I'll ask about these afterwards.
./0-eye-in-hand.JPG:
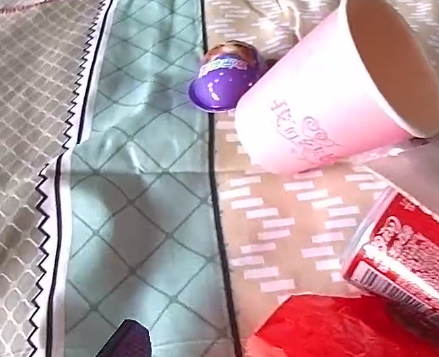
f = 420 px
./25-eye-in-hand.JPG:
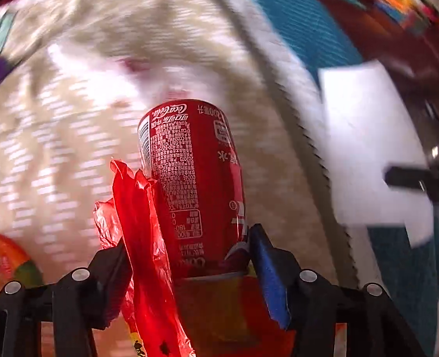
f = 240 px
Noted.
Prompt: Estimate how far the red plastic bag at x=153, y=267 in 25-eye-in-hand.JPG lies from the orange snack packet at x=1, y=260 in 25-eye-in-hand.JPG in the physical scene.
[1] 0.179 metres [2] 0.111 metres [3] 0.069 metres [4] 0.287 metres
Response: 2

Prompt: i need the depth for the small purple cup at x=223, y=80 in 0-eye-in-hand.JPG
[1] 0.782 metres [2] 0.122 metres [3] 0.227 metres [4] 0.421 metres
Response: 3

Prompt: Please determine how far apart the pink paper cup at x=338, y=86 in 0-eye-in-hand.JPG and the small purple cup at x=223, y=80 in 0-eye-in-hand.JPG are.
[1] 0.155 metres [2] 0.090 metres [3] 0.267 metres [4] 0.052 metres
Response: 2

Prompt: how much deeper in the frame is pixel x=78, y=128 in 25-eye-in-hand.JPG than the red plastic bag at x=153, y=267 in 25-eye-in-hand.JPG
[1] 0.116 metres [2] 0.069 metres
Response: 2

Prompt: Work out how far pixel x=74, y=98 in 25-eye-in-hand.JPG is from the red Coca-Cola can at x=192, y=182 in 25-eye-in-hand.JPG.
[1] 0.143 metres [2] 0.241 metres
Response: 1

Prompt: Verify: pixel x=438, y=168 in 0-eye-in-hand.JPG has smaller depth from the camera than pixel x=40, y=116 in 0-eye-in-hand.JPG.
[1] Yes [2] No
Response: 1

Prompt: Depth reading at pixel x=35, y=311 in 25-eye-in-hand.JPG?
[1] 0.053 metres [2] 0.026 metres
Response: 1

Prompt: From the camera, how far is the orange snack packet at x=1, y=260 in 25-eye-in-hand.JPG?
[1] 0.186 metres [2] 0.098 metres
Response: 2

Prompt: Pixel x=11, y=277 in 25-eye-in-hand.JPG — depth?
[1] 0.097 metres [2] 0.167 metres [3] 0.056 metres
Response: 1

